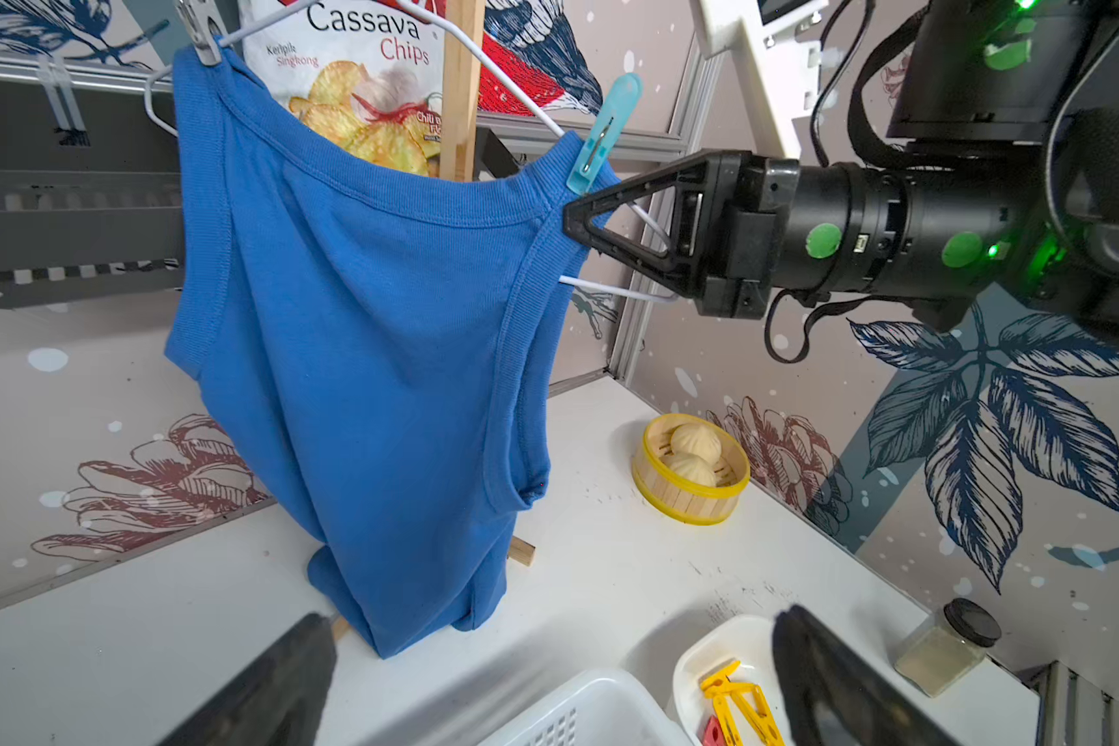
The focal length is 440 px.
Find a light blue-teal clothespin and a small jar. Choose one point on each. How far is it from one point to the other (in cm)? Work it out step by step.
Light blue-teal clothespin: at (624, 93), depth ≈ 22.0 cm
Small jar: at (946, 646), depth ≈ 46.0 cm
Offset in the image plane ≈ 54.9 cm
Depth offset = 46.0 − 22.0 = 24.0 cm
Total distance = √(offset in the image plane² + depth offset²) = √(54.9² + 24.0²) = 59.9 cm
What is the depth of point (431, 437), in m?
0.32
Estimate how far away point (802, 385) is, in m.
0.70
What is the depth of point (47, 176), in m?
0.30
